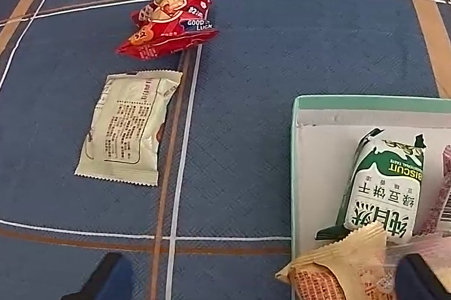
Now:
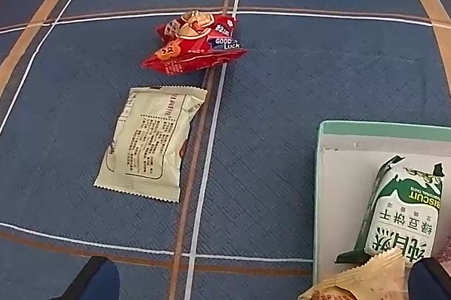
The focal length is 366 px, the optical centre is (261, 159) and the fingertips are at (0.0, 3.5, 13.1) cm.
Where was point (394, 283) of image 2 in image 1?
[375, 258]
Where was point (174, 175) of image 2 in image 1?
[151, 159]
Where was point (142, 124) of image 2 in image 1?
[119, 110]
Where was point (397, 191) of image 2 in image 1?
[375, 164]
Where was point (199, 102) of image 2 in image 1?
[175, 84]
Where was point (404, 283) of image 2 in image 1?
[385, 257]
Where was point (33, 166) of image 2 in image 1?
[17, 160]
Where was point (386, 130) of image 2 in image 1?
[364, 103]
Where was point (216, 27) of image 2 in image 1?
[189, 9]
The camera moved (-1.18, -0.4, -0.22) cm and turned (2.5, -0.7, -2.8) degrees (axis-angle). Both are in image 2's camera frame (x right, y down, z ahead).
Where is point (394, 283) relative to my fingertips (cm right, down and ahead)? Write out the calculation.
Same point in image 1: (375, 258)
Lens distortion: too large to triangulate
Depth by eye ≈ 16.6 cm
Right of the camera ≈ 6.6 cm
Down from the camera ≈ 6.2 cm
Offset = (right, down, depth) - fingertips = (6.6, 6.2, 16.6) - (0.0, 3.5, 13.1) = (6.6, 2.7, 3.5) cm
Between the fingers? no
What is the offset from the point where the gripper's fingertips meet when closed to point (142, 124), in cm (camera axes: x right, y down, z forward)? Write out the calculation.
Same point in image 1: (119, 110)
Lens distortion: too large to triangulate
Depth by eye ≈ 24.6 cm
Right of the camera ≈ -8.3 cm
Down from the camera ≈ -2.4 cm
Offset = (right, down, depth) - fingertips = (-8.3, -2.4, 24.6) - (0.0, 3.5, 13.1) = (-8.3, -5.9, 11.5) cm
Between the fingers? no
